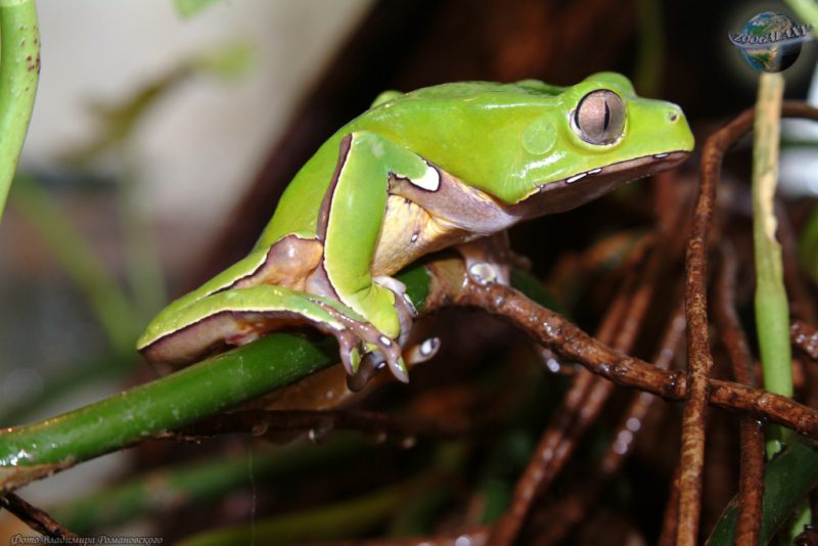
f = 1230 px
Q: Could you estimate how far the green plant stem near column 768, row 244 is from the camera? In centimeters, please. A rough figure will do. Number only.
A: 28
